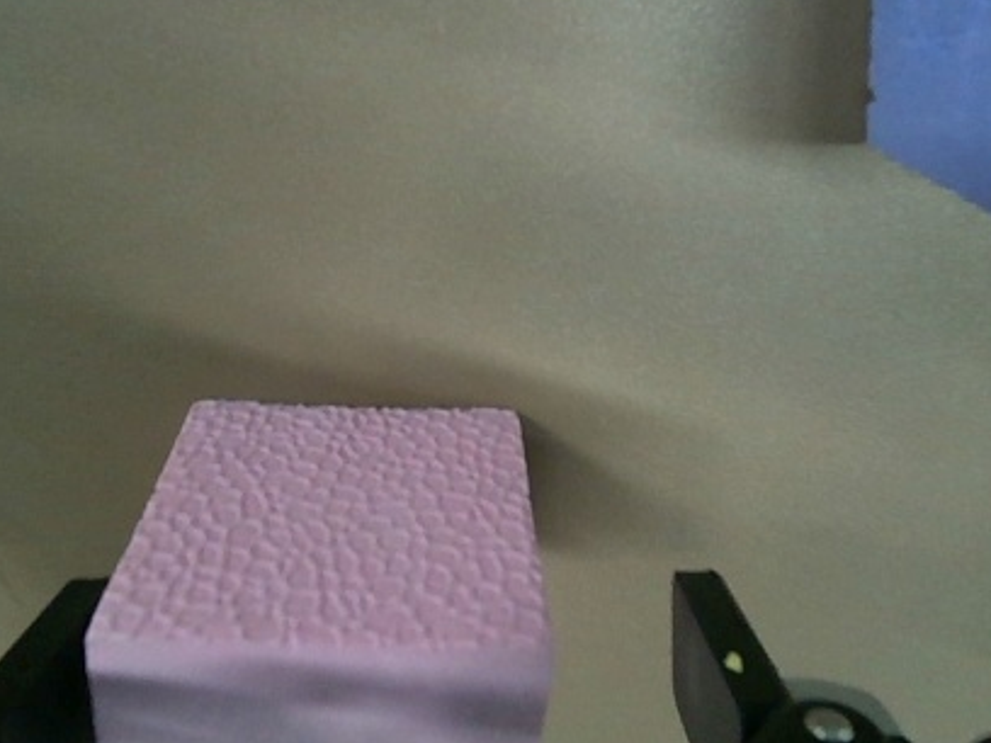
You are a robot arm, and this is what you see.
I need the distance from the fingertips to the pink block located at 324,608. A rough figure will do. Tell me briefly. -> Close to 43 mm.
